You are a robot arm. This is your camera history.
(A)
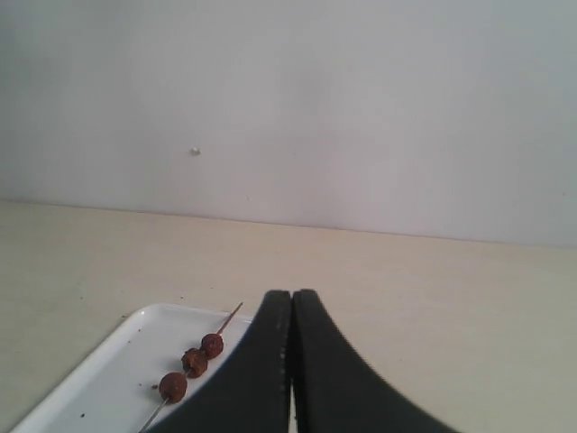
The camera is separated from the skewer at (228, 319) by 51.8 cm.
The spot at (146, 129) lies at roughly 78.0 cm from the camera.
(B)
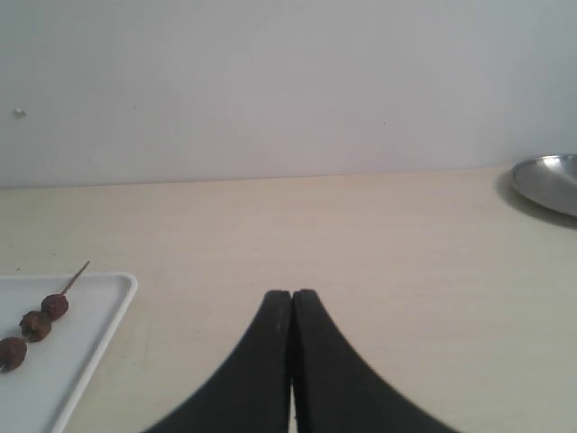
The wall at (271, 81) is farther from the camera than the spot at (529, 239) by 12.5 cm.
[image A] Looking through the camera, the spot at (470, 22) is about 54.1 cm away.
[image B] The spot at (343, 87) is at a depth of 63.4 cm.
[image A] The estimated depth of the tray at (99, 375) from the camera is 45.7 cm.
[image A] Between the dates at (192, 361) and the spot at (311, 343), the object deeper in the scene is the dates at (192, 361).
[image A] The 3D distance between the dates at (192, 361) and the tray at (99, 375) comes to 10.0 cm.
